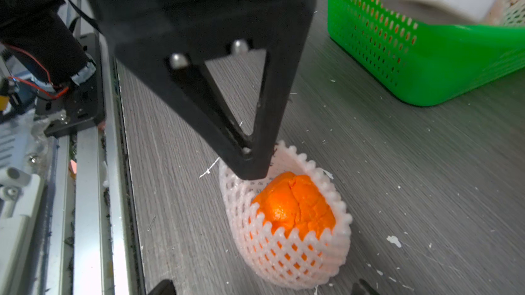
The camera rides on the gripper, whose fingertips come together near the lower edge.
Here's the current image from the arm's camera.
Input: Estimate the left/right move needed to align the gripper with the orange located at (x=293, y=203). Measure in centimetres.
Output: Right 1.5 centimeters
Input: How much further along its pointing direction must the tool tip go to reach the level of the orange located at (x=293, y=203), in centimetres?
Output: Roughly 3.7 centimeters
